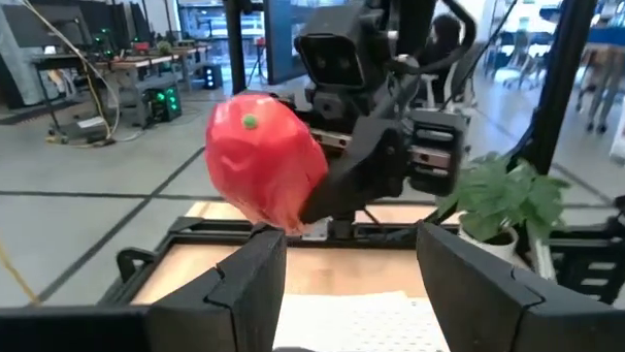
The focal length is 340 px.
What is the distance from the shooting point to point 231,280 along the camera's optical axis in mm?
69

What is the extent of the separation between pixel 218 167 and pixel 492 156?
0.546 metres

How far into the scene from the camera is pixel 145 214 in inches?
102.03

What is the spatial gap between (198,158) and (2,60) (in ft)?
10.232

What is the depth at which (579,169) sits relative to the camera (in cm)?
317.1

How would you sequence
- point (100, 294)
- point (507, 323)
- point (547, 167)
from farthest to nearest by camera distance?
point (100, 294) → point (547, 167) → point (507, 323)

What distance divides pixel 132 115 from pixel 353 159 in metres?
5.314

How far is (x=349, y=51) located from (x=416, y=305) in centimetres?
47.5

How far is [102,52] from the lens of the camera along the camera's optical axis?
4403 mm

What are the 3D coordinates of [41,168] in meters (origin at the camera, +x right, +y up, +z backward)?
(-2.734, 0.072, -3.391)

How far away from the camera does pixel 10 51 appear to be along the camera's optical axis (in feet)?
14.167

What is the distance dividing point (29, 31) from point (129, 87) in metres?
1.201

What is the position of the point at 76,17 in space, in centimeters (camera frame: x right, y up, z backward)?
(-283.6, 191.2, -403.5)

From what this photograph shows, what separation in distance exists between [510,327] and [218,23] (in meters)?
6.629

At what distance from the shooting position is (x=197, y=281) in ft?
0.227

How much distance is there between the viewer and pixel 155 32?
555.0cm

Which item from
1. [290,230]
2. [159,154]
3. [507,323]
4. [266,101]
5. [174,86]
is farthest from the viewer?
[174,86]

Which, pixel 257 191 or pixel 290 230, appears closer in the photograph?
pixel 257 191

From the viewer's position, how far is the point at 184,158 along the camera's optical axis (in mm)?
3612

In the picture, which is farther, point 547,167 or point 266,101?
point 547,167

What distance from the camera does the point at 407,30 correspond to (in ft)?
0.818

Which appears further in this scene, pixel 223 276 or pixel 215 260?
pixel 215 260

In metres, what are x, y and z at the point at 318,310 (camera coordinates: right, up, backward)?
(0.010, -0.222, -0.552)
